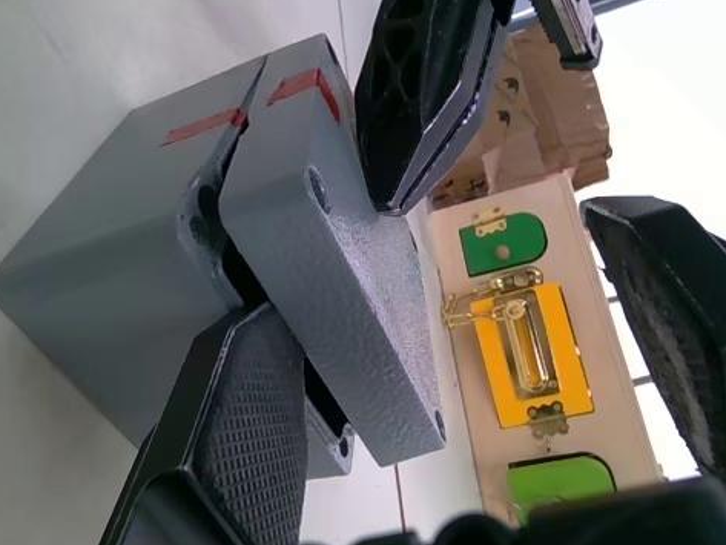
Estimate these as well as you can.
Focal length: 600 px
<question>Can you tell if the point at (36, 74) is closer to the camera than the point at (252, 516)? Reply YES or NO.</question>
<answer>NO</answer>
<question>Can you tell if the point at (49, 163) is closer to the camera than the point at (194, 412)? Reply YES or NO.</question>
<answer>NO</answer>
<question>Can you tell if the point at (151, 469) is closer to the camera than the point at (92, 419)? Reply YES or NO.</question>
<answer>YES</answer>
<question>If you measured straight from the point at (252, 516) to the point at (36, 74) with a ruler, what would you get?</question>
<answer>9.6 centimetres</answer>
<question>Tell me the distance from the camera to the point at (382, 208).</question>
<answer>12.3 centimetres</answer>
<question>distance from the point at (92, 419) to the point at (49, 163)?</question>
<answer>5.1 centimetres</answer>
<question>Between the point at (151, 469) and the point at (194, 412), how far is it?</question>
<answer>0.8 centimetres</answer>
